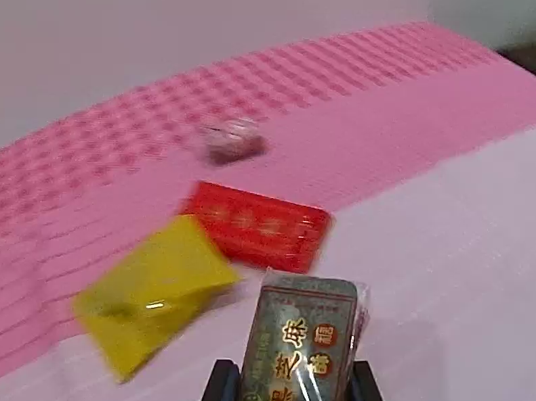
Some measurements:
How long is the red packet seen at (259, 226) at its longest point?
In real life, the red packet seen at (259, 226) is about 10.1 cm long.

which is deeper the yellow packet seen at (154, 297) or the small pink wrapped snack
For the yellow packet seen at (154, 297) versus the small pink wrapped snack, the deeper object is the small pink wrapped snack.

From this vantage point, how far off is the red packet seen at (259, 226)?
The distance between the lens and the red packet seen at (259, 226) is 27.1 cm.

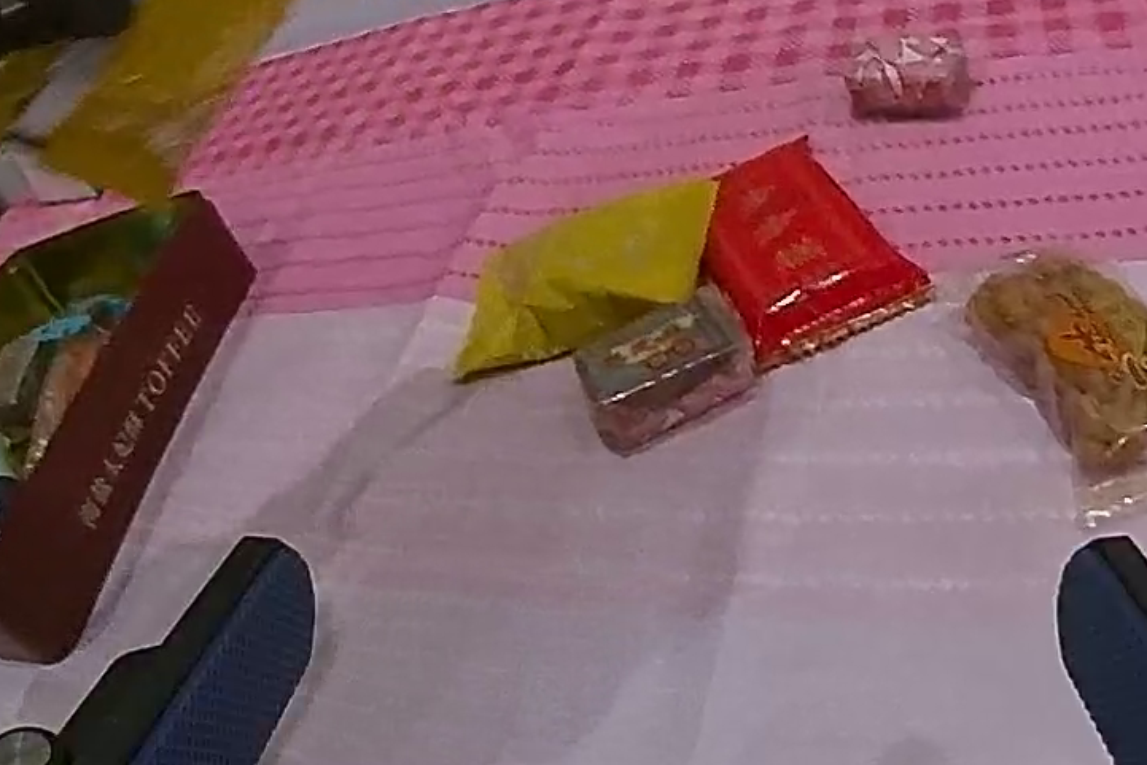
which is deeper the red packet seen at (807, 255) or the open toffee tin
For the red packet seen at (807, 255) versus the open toffee tin, the deeper object is the open toffee tin.

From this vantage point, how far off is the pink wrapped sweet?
The distance between the lens and the pink wrapped sweet is 37.7 cm.

